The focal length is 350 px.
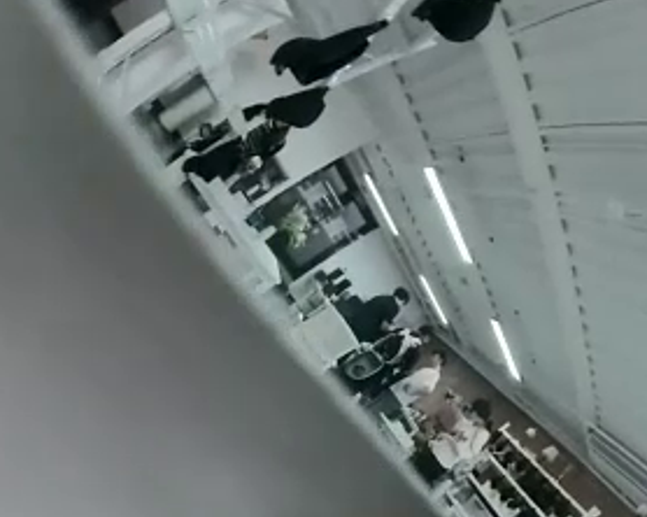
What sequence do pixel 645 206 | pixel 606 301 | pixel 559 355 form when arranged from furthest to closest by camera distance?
pixel 559 355
pixel 606 301
pixel 645 206

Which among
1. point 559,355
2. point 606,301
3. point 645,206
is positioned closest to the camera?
point 645,206

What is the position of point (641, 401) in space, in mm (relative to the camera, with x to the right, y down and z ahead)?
(2544, 1056, 1907)

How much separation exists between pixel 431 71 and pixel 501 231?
1.40 metres

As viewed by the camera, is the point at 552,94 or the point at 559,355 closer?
the point at 552,94

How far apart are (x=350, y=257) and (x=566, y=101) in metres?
2.94

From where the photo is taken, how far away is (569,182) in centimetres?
195.4

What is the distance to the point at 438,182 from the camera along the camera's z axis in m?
3.20

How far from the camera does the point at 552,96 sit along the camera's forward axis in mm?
1814

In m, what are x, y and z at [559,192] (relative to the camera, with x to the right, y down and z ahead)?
(1.517, -0.538, 2.059)

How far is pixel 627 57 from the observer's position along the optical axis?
130.3cm

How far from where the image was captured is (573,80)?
5.381 ft

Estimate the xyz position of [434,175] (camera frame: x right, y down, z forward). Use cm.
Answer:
(96.2, -78.9, 319.9)

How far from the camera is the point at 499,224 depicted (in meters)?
2.74

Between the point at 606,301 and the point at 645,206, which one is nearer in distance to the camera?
the point at 645,206

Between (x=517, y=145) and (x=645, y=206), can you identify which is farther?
(x=517, y=145)

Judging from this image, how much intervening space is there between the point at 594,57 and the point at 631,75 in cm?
23.0

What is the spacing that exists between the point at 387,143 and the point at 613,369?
303.8cm

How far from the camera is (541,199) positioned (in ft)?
7.28

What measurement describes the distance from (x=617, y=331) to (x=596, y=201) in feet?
3.45

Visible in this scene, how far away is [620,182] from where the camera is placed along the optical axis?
160.4 centimetres

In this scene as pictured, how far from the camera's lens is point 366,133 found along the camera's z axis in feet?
12.51

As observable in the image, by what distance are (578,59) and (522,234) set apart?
1.38 meters
